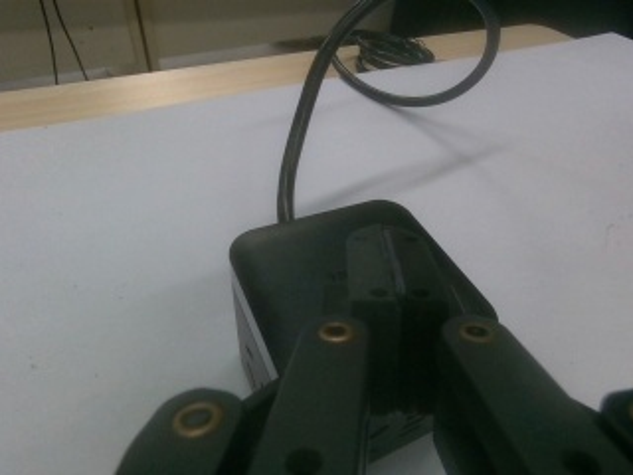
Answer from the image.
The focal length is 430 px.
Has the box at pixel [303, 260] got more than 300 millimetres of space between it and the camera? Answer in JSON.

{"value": false}

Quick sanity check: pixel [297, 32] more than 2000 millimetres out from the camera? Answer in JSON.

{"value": false}

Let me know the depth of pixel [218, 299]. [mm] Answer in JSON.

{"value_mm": 180}

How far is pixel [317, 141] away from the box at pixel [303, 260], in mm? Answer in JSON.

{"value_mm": 164}

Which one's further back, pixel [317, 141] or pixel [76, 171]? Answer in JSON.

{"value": "pixel [317, 141]"}

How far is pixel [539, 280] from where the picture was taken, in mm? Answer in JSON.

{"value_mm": 198}

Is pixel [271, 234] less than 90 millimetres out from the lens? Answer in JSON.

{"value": false}

